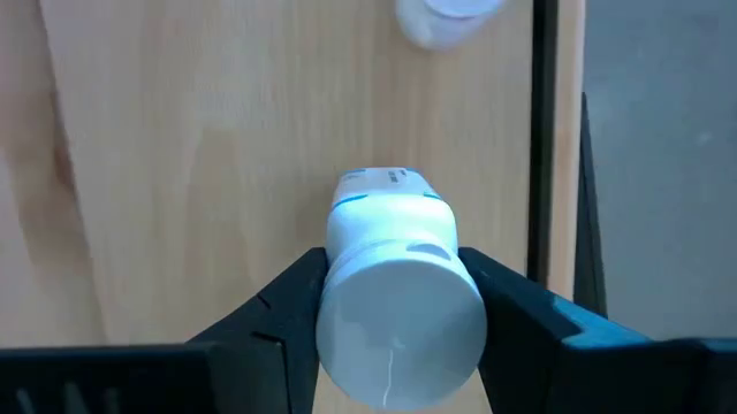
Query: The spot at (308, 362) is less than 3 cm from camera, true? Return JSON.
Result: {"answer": false}
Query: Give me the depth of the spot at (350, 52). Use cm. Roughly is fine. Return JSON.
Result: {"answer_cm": 14}
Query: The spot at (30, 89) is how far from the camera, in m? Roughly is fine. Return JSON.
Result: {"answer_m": 0.19}
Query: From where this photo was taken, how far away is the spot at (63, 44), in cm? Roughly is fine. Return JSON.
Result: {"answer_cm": 14}
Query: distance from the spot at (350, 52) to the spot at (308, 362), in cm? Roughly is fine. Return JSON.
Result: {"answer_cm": 11}
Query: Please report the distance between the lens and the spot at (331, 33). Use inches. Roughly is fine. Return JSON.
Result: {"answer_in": 6}
